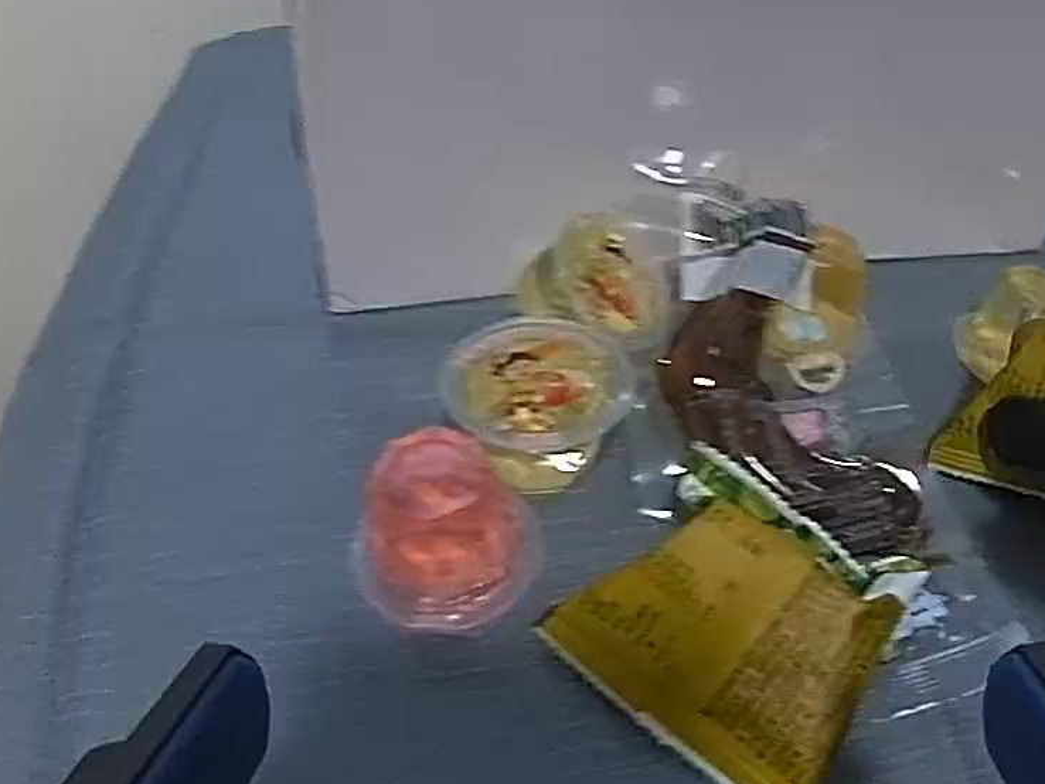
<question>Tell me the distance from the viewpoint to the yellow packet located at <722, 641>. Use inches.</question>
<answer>Roughly 6.9 inches from the viewpoint.</answer>
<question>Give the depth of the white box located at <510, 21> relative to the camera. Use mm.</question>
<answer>Estimated at 217 millimetres.</answer>
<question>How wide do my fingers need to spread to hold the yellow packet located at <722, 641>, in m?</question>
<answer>I'd say 0.057 metres.</answer>
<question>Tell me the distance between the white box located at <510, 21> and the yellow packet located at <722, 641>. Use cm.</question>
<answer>About 16.5 centimetres, straight-line.</answer>
